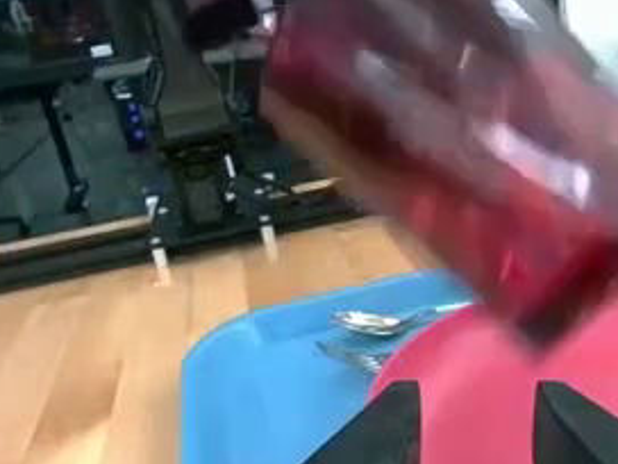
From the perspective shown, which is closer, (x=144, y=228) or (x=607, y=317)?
(x=607, y=317)

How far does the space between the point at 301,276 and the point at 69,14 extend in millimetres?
3437

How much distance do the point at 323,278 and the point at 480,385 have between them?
0.868 ft

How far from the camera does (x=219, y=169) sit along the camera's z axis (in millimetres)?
764

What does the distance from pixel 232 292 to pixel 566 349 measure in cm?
32.8

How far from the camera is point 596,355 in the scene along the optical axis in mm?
412

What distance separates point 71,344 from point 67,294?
5.03 inches

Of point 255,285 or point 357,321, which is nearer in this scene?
point 357,321

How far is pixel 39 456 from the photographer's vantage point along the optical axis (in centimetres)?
46.0

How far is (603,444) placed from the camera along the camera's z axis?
0.08 m

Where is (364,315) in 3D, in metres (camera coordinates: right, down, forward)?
(0.041, 0.060, 0.526)

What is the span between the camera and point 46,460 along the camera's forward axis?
456 mm

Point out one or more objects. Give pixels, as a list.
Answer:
- cup (469, 119)

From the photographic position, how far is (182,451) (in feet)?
1.29

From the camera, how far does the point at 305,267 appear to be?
0.69 metres

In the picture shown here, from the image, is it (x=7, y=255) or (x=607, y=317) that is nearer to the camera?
(x=607, y=317)

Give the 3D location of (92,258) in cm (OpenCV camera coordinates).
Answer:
(-21.7, 2.8, 78.1)

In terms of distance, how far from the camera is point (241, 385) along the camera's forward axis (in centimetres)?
48.7
